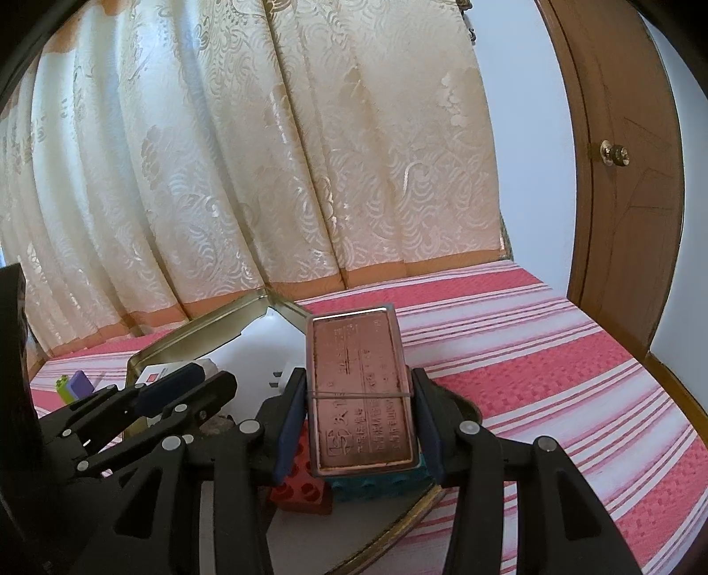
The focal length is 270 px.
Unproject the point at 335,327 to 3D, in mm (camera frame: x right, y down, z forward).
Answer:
(-10, 11, 124)

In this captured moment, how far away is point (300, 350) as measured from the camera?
26.9 centimetres

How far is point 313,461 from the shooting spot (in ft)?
0.29

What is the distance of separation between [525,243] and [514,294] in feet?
0.74

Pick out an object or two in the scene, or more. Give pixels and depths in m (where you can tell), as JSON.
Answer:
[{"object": "copper-pink box", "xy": [361, 398], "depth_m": 0.104}, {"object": "red brick", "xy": [305, 487], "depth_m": 0.126}, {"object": "wooden door", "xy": [629, 199]}, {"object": "red-and-white striped cloth", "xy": [553, 376], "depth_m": 0.185}]

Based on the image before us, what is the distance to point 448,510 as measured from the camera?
11.9cm

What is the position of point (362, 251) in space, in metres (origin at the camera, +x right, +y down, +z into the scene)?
(0.007, -0.071, 0.358)

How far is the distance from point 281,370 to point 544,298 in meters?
0.32

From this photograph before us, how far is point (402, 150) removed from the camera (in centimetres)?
29.0

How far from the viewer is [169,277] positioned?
0.35 meters

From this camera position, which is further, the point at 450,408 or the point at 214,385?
the point at 214,385

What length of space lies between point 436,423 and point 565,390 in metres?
0.17

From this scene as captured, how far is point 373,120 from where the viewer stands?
265 mm

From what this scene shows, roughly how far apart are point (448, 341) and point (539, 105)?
47.8 centimetres

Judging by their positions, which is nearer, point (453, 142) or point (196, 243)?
point (453, 142)

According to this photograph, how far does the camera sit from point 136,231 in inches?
11.74

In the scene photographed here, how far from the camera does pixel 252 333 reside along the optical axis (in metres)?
0.31

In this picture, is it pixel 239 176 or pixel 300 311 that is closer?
pixel 300 311
